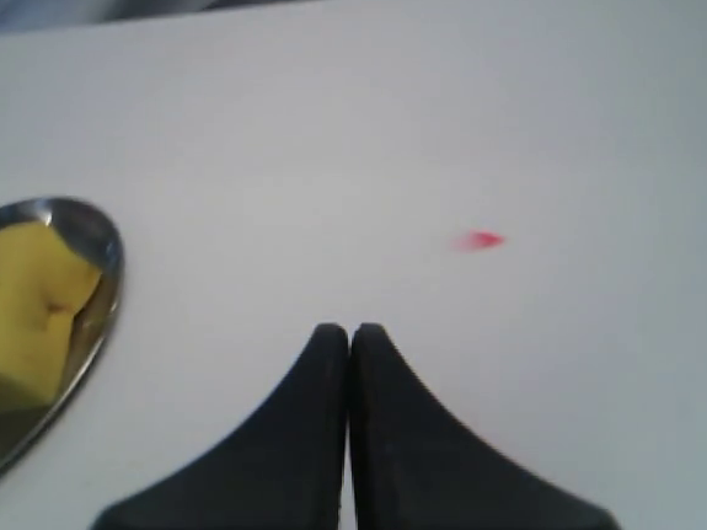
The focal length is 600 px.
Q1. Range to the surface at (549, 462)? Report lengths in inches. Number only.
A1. 12

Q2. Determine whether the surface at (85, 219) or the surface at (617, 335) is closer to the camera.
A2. surface at (617, 335)

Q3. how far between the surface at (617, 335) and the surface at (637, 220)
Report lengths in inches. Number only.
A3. 3

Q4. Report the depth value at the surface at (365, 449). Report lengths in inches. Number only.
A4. 3

